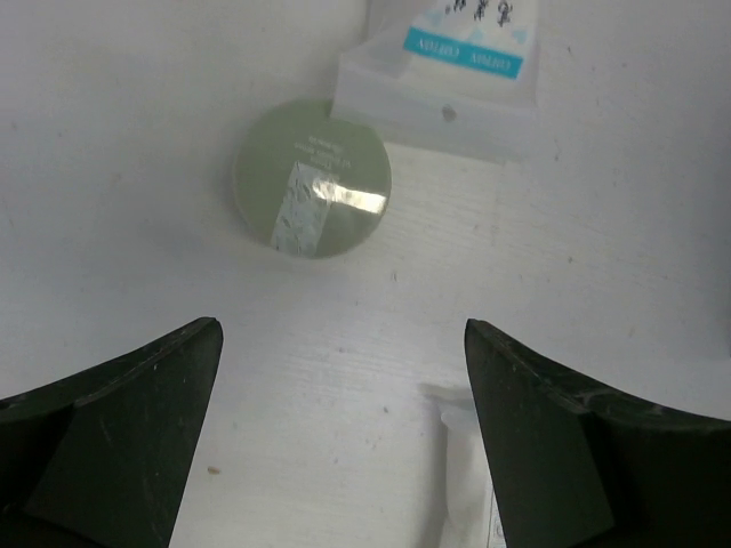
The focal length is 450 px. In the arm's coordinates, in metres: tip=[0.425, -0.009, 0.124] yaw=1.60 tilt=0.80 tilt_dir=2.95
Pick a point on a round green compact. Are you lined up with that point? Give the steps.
Round green compact: at (311, 176)
Spot straight below the gripper: (309, 288)
Gap right in the image ≈ -0.001 m
Gap up in the image ≈ 0.057 m
Image right, in the arm's axes = (cos(yaw), sin(yaw)) = (cos(1.60), sin(1.60)) = (-0.029, 1.000)
Image up, in the arm's axes = (-sin(yaw), cos(yaw)) = (-1.000, -0.029)
Move = gap right * image right + gap up * image up = -0.001 * (-0.029, 1.000) + 0.057 * (-1.000, -0.029) = (-0.057, -0.003) m
Target = tip + move = (0.425, -0.009) + (-0.057, -0.003) = (0.368, -0.012) m
Distance to move = sqrt((-0.057)^2 + (-0.003)^2) = 0.057 m
Lined up (within 0.02 m)? 0.057 >= 0.02, so no
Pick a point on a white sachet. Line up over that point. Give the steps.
White sachet: at (451, 69)
Spot straight below the gripper: (309, 288)
Gap right in the image ≈ 0.064 m
Gap up in the image ≈ 0.107 m
Image right, in the arm's axes = (cos(yaw), sin(yaw)) = (cos(1.60), sin(1.60)) = (-0.029, 1.000)
Image up, in the arm's axes = (-sin(yaw), cos(yaw)) = (-1.000, -0.029)
Move = gap right * image right + gap up * image up = 0.064 * (-0.029, 1.000) + 0.107 * (-1.000, -0.029) = (-0.109, 0.061) m
Target = tip + move = (0.425, -0.009) + (-0.109, 0.061) = (0.316, 0.052) m
Distance to move = sqrt((-0.109)^2 + 0.061^2) = 0.125 m
Lined up already (within 0.02 m)? 0.125 >= 0.02, so no
